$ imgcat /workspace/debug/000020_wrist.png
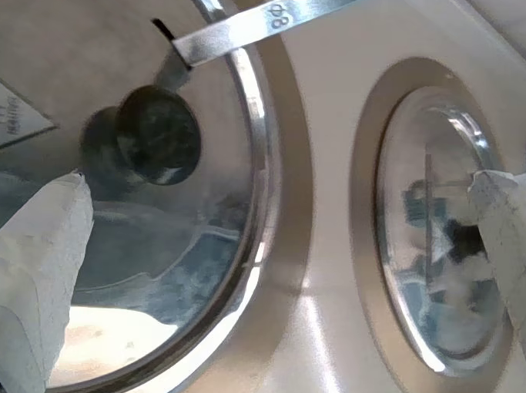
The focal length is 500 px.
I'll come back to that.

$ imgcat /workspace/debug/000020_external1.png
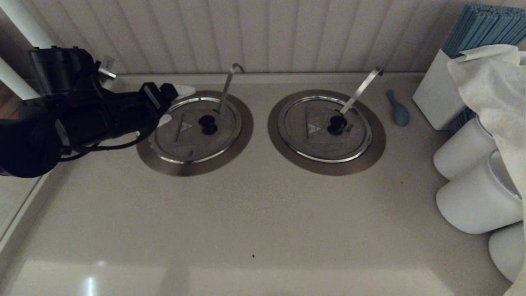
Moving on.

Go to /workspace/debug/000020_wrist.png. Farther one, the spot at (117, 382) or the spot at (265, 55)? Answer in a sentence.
Measured from the camera, the farther of the spot at (117, 382) and the spot at (265, 55) is the spot at (265, 55).

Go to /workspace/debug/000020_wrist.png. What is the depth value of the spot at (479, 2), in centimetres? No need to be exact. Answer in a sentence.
The spot at (479, 2) appears at a camera distance of 49 cm.

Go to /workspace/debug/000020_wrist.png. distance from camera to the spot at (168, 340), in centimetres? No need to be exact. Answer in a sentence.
From where the picture was taken, the spot at (168, 340) is about 23 cm away.

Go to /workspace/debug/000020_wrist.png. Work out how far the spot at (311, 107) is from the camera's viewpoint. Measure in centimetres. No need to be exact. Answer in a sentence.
The spot at (311, 107) has a depth from the camera of 33 cm.

